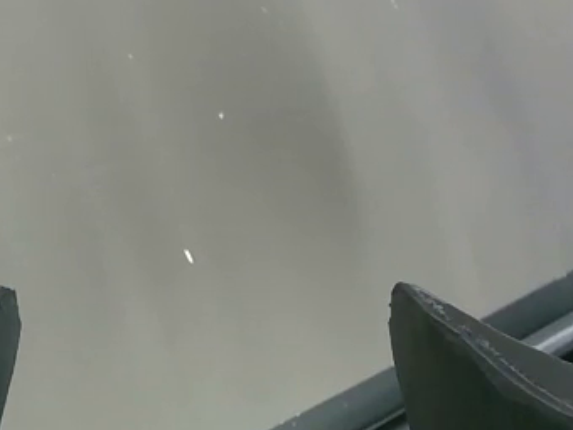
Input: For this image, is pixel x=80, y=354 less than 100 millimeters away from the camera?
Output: No.
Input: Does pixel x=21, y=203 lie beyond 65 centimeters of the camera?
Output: No.
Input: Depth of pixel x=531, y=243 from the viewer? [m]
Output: 0.545 meters.
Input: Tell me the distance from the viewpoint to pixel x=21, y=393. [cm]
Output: 33.3 centimeters.
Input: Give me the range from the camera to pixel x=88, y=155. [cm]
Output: 36.2 centimeters.
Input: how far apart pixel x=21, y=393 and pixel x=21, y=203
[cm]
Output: 10.2 centimeters.
